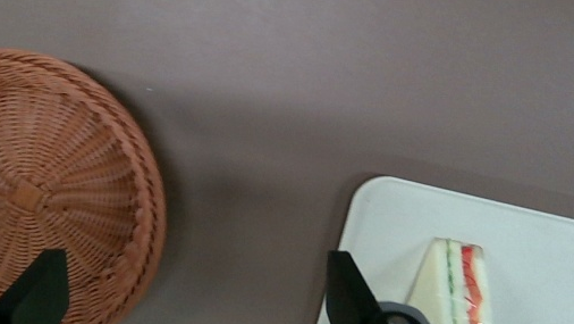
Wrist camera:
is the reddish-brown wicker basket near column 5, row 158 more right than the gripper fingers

nope

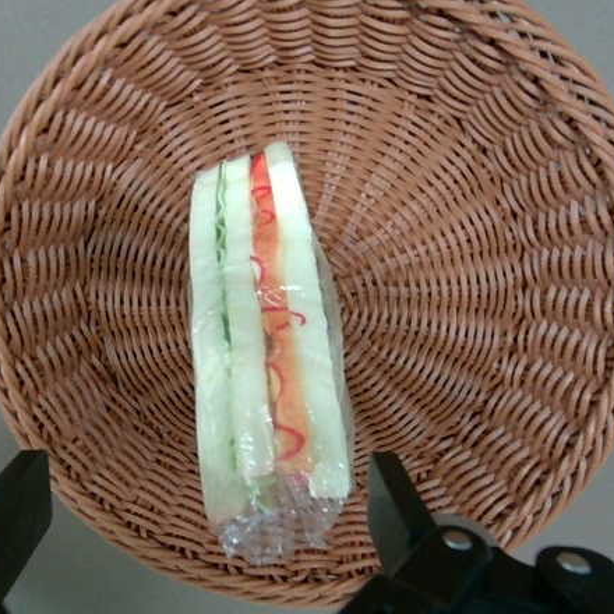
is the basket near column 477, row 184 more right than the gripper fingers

yep

